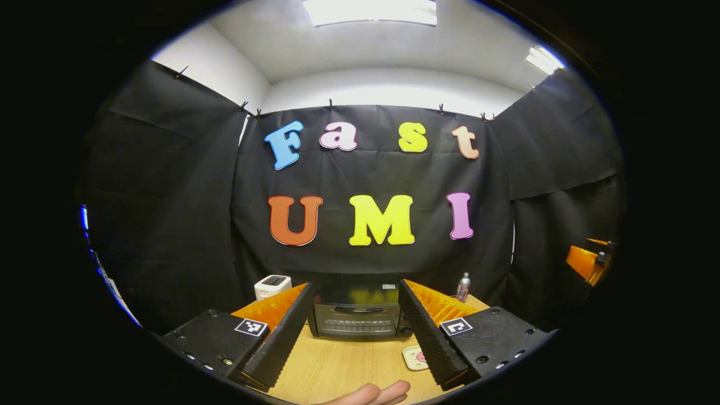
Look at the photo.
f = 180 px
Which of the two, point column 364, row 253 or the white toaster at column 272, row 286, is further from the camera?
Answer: Point column 364, row 253.
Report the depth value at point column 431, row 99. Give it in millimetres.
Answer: 1154 millimetres.
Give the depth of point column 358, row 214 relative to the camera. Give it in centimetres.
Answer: 89.3 centimetres.
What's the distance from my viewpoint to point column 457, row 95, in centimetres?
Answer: 110.2 centimetres.
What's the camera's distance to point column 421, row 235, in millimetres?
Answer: 853 millimetres.
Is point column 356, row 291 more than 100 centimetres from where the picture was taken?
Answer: No.
